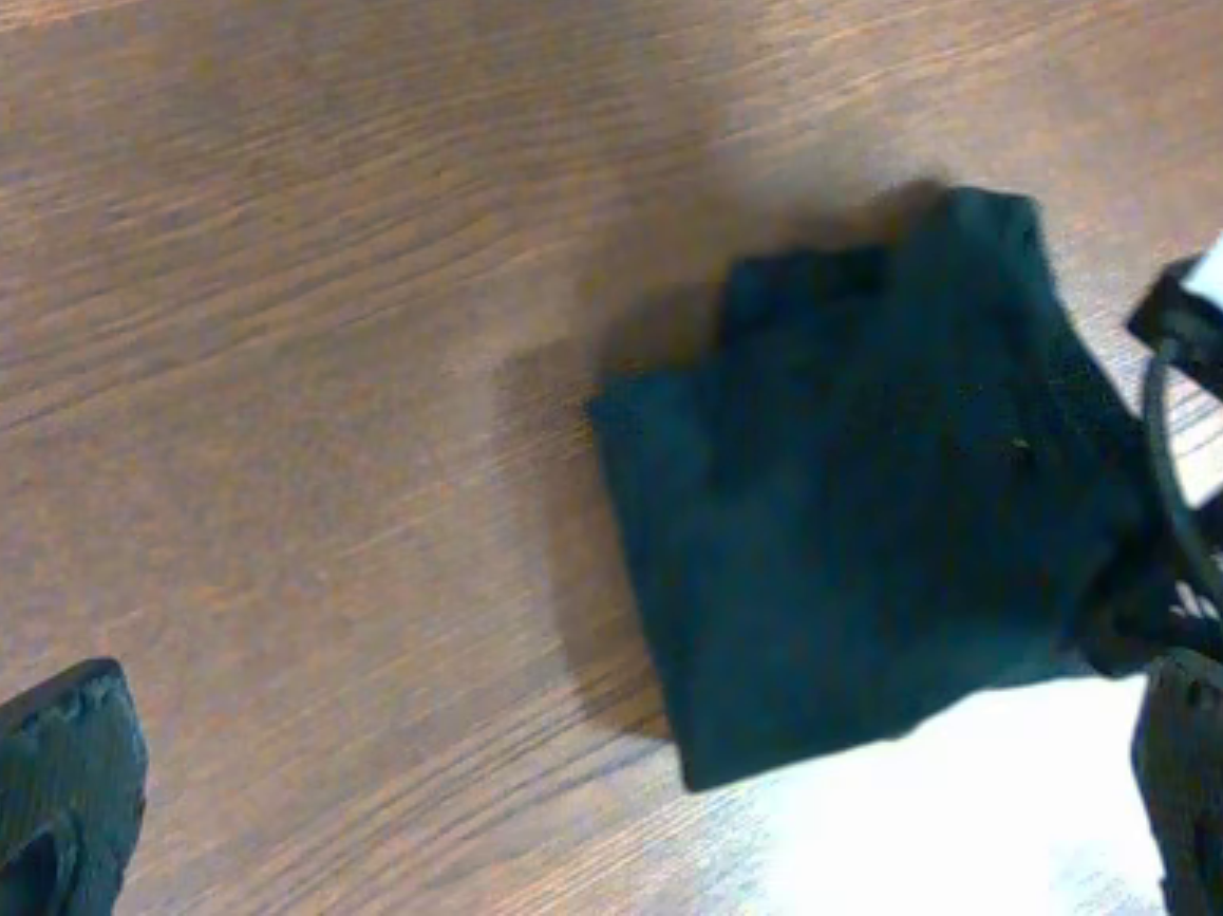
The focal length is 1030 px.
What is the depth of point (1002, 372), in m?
0.34
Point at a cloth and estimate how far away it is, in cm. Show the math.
Pixel: (879, 473)
Edges: (627, 565), (1115, 397)
Span in pixels = √((1115 - 627)² + (565 - 397)²) = 516 px
Real span ≈ 16.9 cm
Distance from the camera = focal length × real span / span in pixels = 1030 × 16.9 / 516 = 33.7 cm
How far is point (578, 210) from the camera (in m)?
0.33
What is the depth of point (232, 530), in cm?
28.7
